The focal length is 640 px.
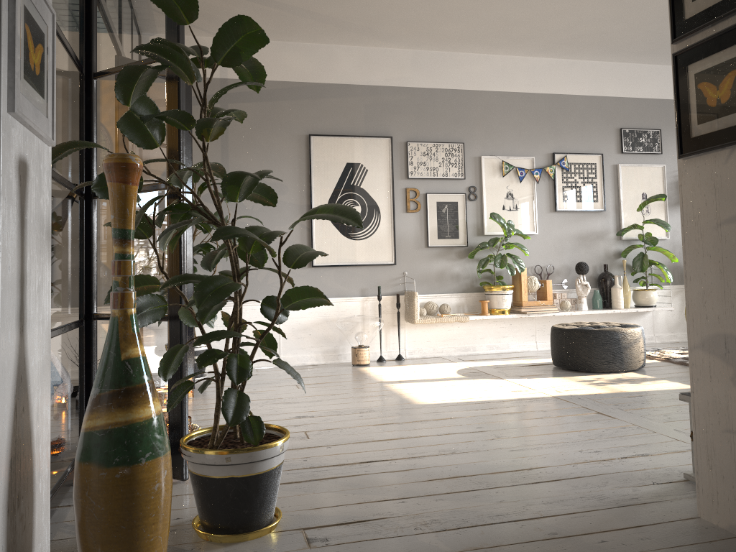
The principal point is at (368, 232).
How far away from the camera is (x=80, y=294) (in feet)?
9.30

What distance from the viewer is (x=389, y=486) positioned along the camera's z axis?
2.46 m

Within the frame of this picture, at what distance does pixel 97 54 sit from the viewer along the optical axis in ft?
9.65

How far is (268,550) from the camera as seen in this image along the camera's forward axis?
1.91 meters

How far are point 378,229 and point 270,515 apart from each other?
13.4 feet

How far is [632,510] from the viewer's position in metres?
2.14

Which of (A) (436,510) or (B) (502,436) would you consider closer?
(A) (436,510)

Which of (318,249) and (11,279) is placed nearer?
(11,279)

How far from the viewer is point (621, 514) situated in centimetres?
211

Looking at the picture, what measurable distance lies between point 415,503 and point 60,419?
1.37m

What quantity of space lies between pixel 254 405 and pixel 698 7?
326 centimetres

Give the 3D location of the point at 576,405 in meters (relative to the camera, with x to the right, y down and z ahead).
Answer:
(1.24, 1.03, 3.78)

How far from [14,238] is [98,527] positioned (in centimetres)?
65

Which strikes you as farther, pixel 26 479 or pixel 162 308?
pixel 162 308

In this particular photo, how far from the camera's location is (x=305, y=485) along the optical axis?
2.50m

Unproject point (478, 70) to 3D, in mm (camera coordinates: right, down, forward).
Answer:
(1113, -1632, 6418)

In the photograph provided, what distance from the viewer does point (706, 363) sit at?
6.69 feet

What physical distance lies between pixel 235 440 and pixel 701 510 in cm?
154

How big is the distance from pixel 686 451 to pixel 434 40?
4.33 meters

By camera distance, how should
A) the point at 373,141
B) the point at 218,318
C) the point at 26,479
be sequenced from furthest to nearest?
the point at 373,141 → the point at 218,318 → the point at 26,479

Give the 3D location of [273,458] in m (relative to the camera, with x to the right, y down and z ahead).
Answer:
(-0.30, 0.72, 2.03)

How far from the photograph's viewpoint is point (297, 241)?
5.86 metres

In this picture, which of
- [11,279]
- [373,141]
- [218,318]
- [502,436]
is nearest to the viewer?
[11,279]
